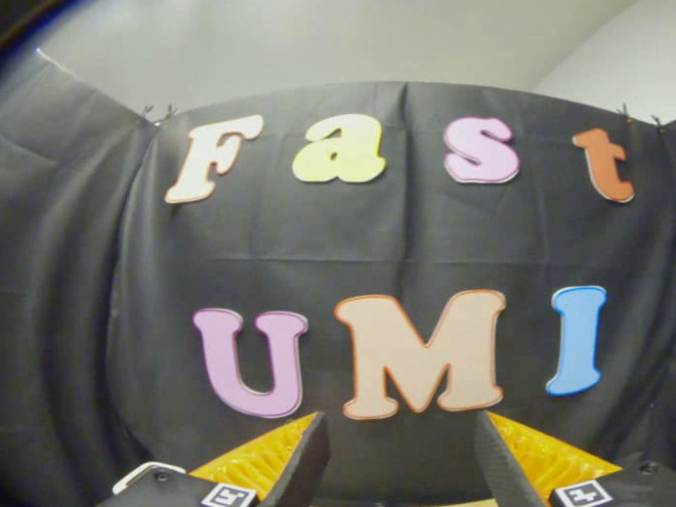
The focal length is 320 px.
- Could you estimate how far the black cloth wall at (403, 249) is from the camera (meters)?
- 0.669m or so.
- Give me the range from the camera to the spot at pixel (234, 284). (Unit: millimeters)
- Roughly 732mm from the viewpoint.
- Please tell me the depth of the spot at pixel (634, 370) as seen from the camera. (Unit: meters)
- Estimated at 0.495m.
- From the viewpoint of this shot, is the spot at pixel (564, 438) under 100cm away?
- Yes
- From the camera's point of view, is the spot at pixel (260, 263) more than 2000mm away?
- No
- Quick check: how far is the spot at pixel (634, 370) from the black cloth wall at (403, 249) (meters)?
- They're about 0.711m apart.
